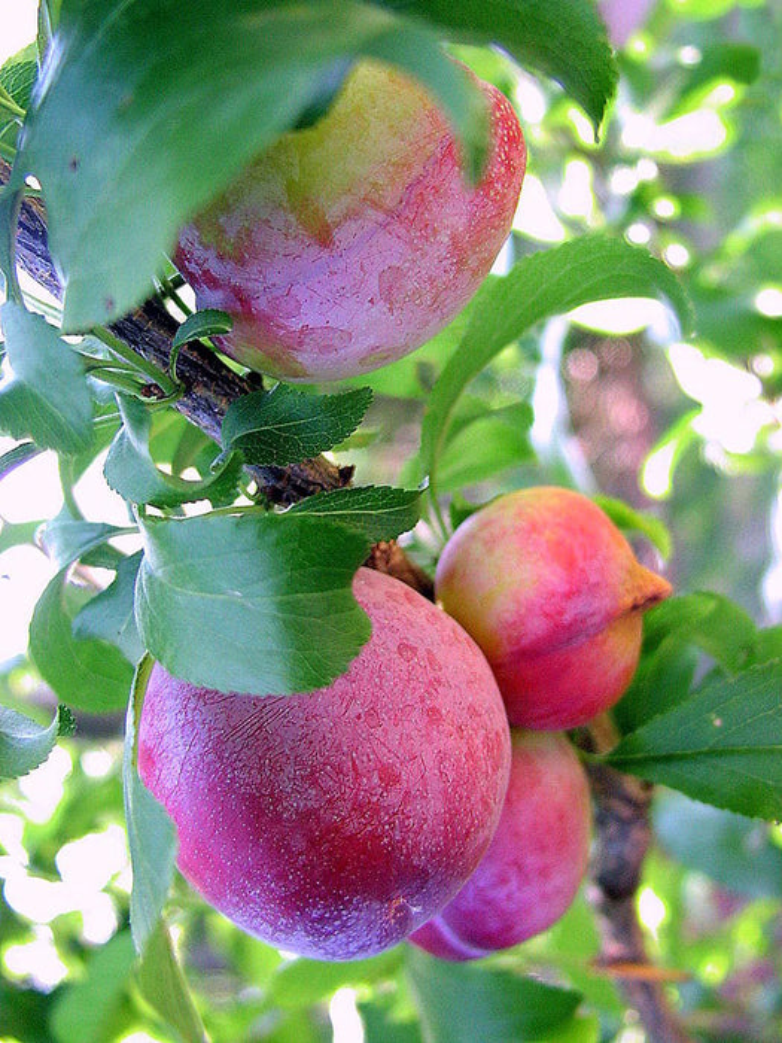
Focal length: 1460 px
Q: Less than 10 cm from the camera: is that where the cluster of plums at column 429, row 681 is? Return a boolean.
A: False
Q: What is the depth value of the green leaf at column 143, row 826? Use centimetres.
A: 18.3 cm.
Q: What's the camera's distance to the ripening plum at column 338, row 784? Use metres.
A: 0.197 m.
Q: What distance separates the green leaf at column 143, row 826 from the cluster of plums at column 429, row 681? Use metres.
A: 0.045 m.
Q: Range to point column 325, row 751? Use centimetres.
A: 19.8 cm.
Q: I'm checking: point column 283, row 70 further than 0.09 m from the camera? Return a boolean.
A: True
